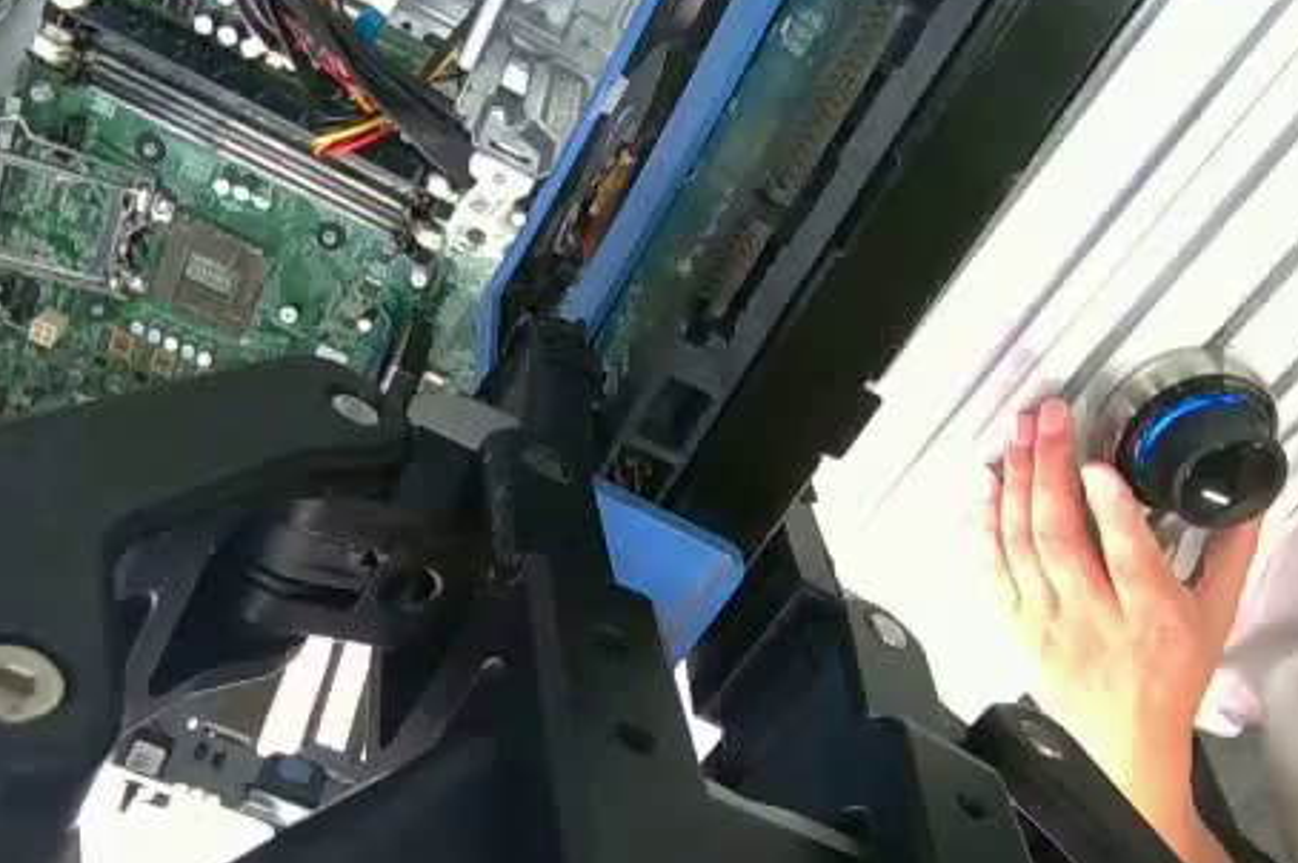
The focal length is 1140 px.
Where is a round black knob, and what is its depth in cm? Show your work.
Position in the image: (1190, 424)
Opposite edges: (1144, 366), (1256, 515)
Size in the image = sqrt((1256 - 1144)^2 + (515 - 366)^2) = 186 px
Actual size ≈ 7.7 cm
Depth = focal length * actual size / size in the image = 1140 * 7.7 / 186 = 47.2 cm
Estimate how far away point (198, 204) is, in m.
0.45
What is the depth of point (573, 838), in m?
0.07
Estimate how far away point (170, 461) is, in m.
0.09
